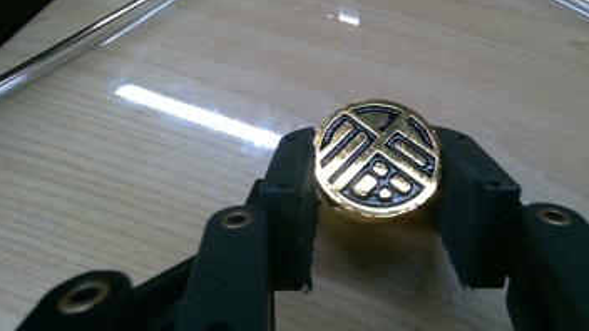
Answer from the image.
- how wide would u say the round gold knob is
[cm] A rough figure will do. Format: JSON
- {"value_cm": 3}
- What distance separates the round gold knob from the camera? [cm] A rough figure will do. Format: JSON
- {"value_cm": 9}
